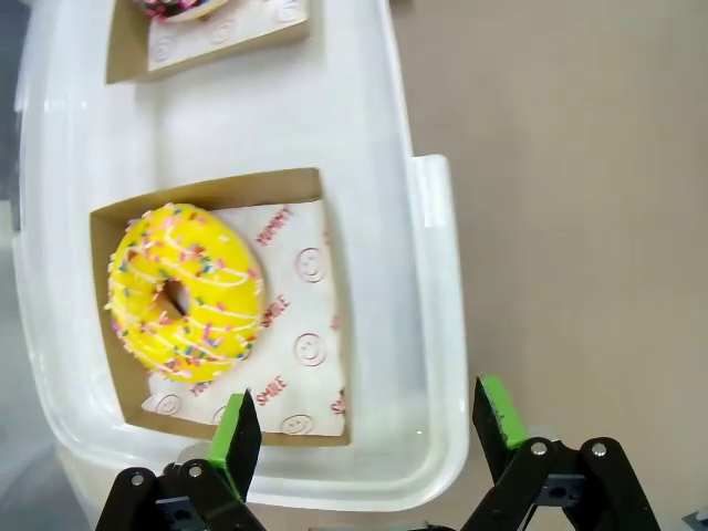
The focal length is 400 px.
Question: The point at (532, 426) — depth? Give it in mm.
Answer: about 197 millimeters

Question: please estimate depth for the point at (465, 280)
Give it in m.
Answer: about 0.197 meters

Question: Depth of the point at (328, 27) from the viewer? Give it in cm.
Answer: about 18.6 centimeters

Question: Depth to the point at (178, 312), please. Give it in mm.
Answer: about 206 millimeters

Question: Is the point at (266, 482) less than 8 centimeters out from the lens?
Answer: no

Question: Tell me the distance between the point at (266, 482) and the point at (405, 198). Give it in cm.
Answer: about 17.3 centimeters

